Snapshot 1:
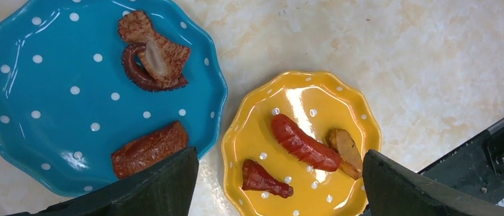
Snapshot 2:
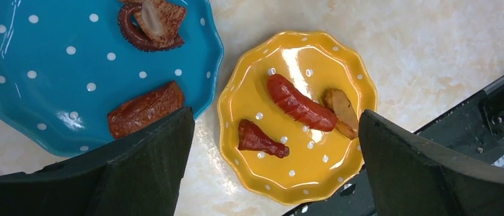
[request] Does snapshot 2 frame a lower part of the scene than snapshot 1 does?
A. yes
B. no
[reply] A.
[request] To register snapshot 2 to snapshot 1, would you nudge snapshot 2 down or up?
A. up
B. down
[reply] B.
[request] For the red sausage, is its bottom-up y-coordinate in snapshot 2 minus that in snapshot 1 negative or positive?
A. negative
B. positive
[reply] B.
